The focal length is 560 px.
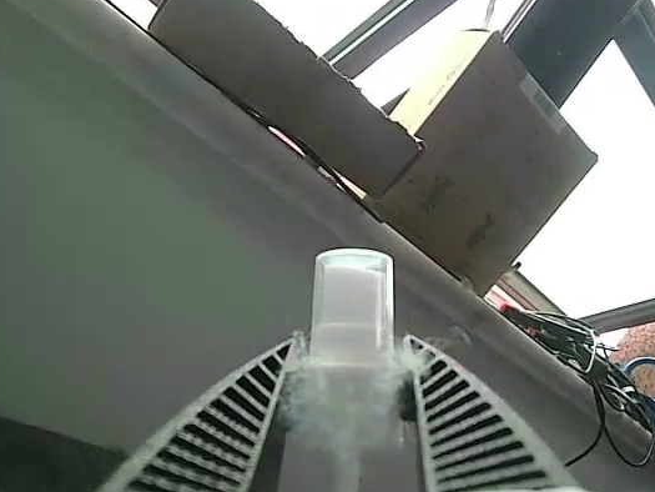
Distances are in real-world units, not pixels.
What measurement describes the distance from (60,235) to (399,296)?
0.276 metres

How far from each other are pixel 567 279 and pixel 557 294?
0.135 m

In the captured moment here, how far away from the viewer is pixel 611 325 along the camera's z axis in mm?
1891

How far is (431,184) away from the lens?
1.740 ft

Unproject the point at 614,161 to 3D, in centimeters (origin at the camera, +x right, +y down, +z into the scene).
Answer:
(62.6, -18.3, 121.8)

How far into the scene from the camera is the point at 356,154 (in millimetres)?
395

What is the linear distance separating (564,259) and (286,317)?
1434mm

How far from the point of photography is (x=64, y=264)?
0.364m

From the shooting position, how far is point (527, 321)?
691 millimetres

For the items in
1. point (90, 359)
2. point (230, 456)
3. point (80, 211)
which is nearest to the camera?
point (230, 456)

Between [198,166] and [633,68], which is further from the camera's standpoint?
[633,68]

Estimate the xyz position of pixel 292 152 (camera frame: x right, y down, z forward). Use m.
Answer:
(-0.024, -0.064, 0.388)

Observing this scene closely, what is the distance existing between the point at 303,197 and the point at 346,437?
303 mm

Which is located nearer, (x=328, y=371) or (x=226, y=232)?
(x=328, y=371)

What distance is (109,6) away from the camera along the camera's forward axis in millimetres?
318

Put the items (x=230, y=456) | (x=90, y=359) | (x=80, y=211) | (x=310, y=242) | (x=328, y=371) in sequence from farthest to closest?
(x=310, y=242), (x=90, y=359), (x=80, y=211), (x=328, y=371), (x=230, y=456)

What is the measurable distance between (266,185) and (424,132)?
180 millimetres

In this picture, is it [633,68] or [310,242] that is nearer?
[310,242]

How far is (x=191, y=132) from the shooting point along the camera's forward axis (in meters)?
0.364

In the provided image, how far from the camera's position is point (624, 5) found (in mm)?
663

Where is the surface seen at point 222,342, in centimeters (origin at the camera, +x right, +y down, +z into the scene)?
(-8.1, 7.5, 43.5)

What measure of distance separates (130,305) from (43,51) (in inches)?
6.53

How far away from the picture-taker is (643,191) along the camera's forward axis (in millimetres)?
1317
